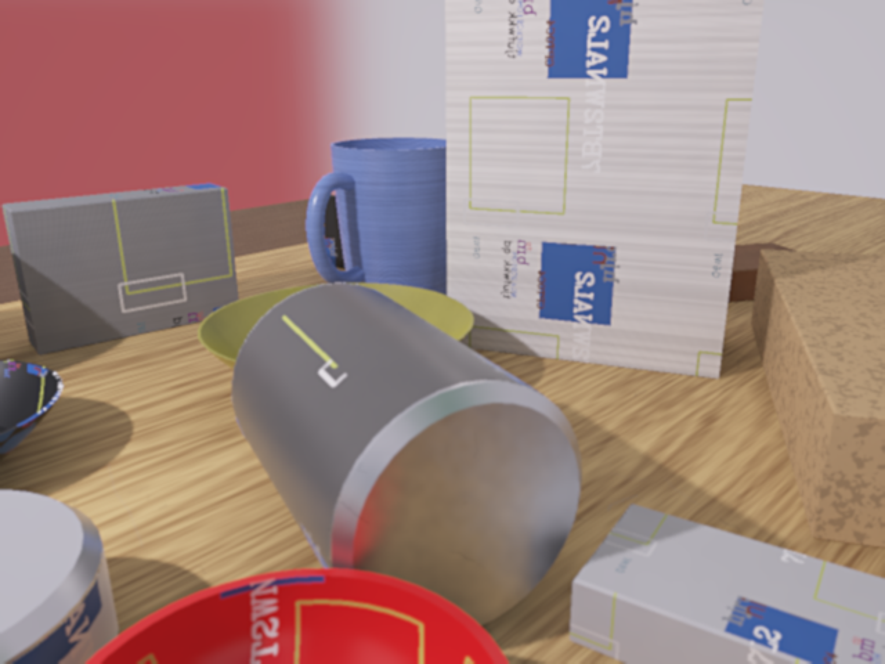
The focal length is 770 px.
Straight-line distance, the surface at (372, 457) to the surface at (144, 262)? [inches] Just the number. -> 12.0
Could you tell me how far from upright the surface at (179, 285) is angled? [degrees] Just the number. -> 0
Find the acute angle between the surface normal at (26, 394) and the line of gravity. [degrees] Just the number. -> 45
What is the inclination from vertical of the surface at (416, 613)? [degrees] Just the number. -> 6
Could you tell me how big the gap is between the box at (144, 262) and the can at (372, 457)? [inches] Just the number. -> 7.7
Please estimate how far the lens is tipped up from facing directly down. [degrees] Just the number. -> 71
